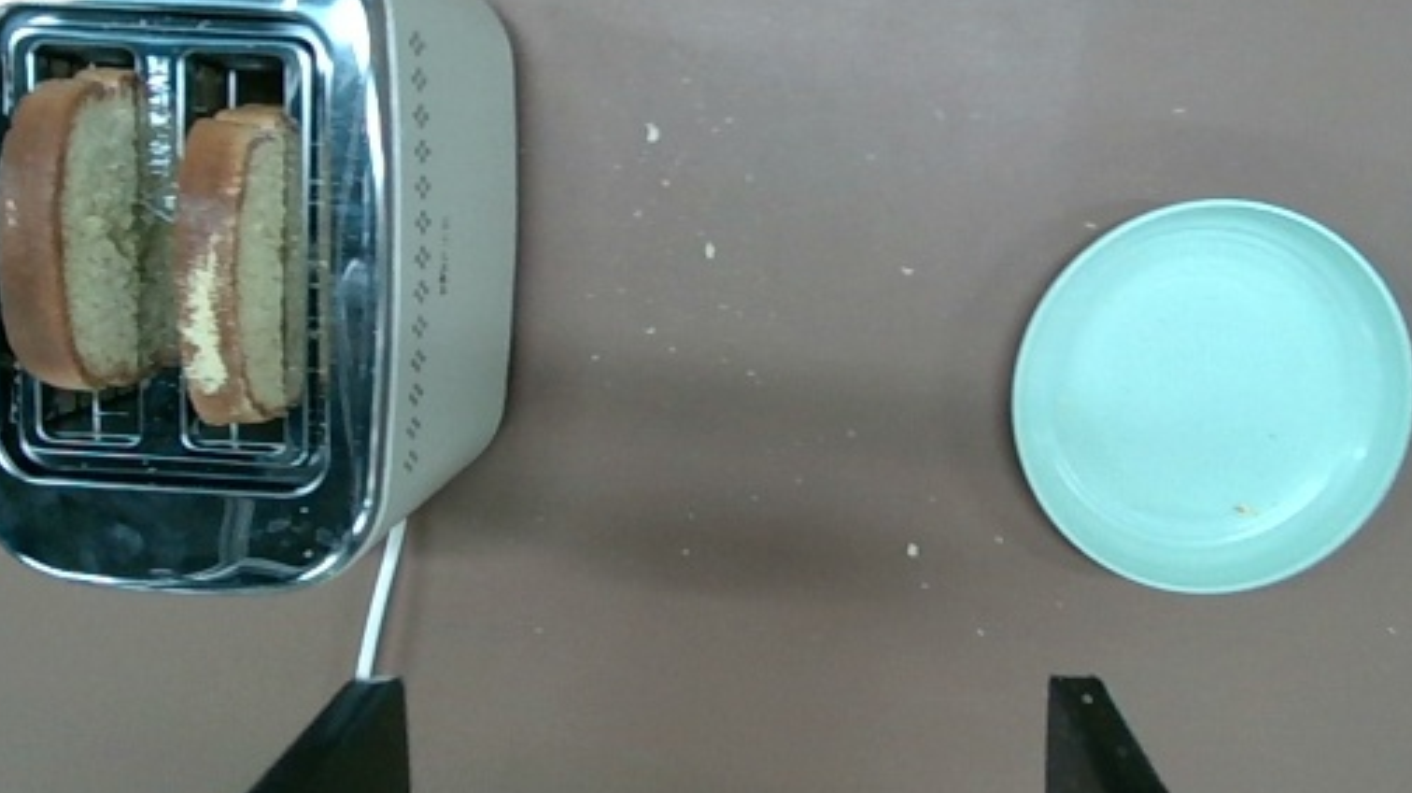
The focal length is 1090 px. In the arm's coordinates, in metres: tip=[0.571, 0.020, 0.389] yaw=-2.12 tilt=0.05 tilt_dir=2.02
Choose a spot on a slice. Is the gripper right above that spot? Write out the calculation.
Slice: pixel (239, 228)
Where the gripper would land: (802, 310)
Error right in the image ≈ -0.166 m
Error up in the image ≈ 0.062 m
Image right, in the arm's axes = (cos(yaw), sin(yaw)) = (cos(-2.12), sin(-2.12)) = (-0.522, -0.853)
Image up, in the arm's axes = (-sin(yaw), cos(yaw)) = (0.853, -0.522)
Move = error right * image right + error up * image up = -0.166 * (-0.522, -0.853) + 0.062 * (0.853, -0.522) = (0.140, 0.109) m
Goal = tip + move = (0.571, 0.020) + (0.140, 0.109) = (0.711, 0.129) m
Length of the move = sqrt(0.140^2 + 0.109^2) = 0.177 m
Lined up (within 0.02 m)? 0.177 >= 0.02, so no
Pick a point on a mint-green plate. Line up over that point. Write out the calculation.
Mint-green plate: pixel (1217, 382)
Where the gripper would land: (802, 310)
Error right in the image ≈ 0.209 m
Error up in the image ≈ -0.039 m
Image right, in the arm's axes = (cos(yaw), sin(yaw)) = (cos(-2.12), sin(-2.12)) = (-0.522, -0.853)
Image up, in the arm's axes = (-sin(yaw), cos(yaw)) = (0.853, -0.522)
Move = error right * image right + error up * image up = 0.209 * (-0.522, -0.853) + (-0.039) * (0.853, -0.522) = (-0.142, -0.158) m
Goal = tip + move = (0.571, 0.020) + (-0.142, -0.158) = (0.429, -0.138) m
Length of the move = sqrt((-0.142)^2 + (-0.158)^2) = 0.212 m
Lined up already (within 0.02 m)? 0.212 >= 0.02, so no
